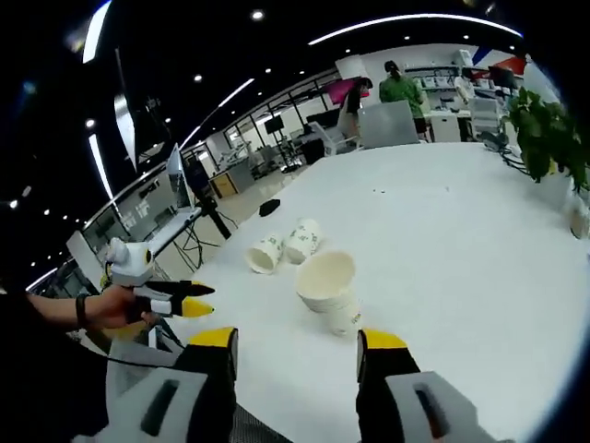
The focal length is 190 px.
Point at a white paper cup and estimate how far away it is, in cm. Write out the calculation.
Location: (263, 257)
Edges: (258, 242), (276, 266)
Size in pixels = sqrt((276 - 258)^2 + (266 - 242)^2) = 30 px
Actual size ≈ 6.5 cm
Depth = focal length * actual size / size in pixels = 190 * 6.5 / 30 = 41.2 cm
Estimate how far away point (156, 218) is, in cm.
461.5
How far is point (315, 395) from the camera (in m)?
0.181
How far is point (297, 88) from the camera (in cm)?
392.5
